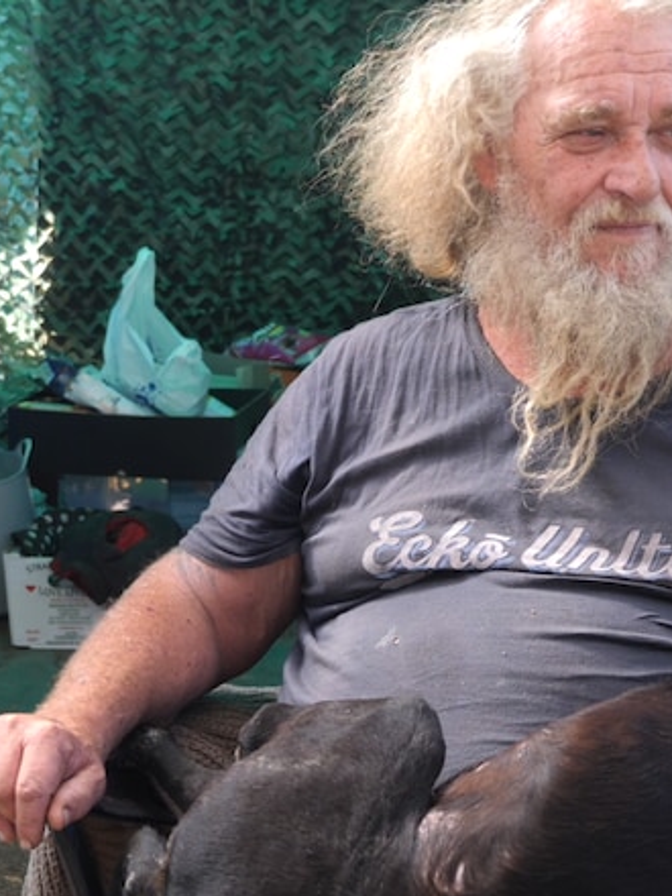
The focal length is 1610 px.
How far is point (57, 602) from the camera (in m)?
4.625
